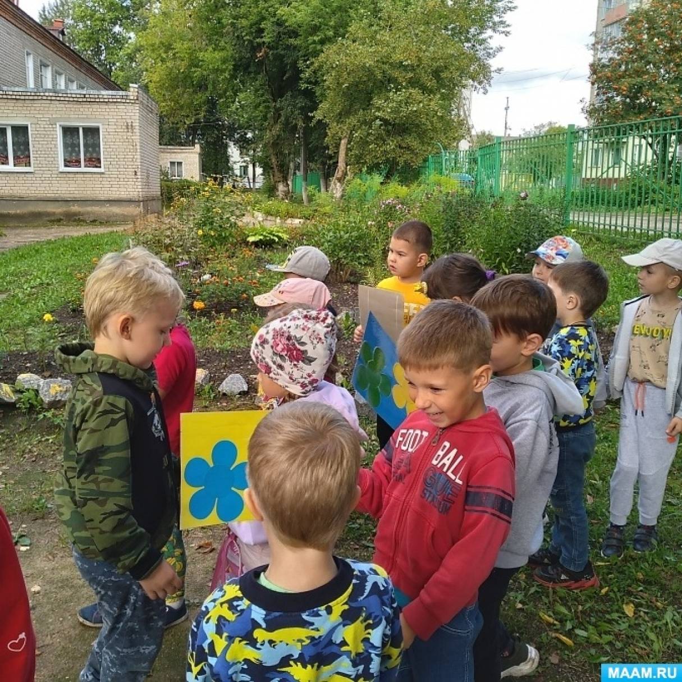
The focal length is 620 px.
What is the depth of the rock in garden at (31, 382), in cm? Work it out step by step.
Endpoints: (15, 381), (41, 382)
Real size: about 20.2 cm
Size in pixels = sqrt((41 - 15)^2 + (382 - 381)^2) = 26 px
Depth = focal length * real size / size in pixels = 620 * 20.2 / 26 = 481.7 cm
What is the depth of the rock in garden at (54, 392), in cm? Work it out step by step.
Endpoints: (38, 391), (70, 391)
Real size: about 24.1 cm
Size in pixels = 70 - 38 = 32 px
Depth = focal length * real size / size in pixels = 620 * 24.1 / 32 = 466.9 cm
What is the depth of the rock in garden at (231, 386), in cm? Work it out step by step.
Endpoints: (218, 387), (248, 387)
Real size: about 24.1 cm
Size in pixels = 248 - 218 = 30 px
Depth = focal length * real size / size in pixels = 620 * 24.1 / 30 = 498.1 cm
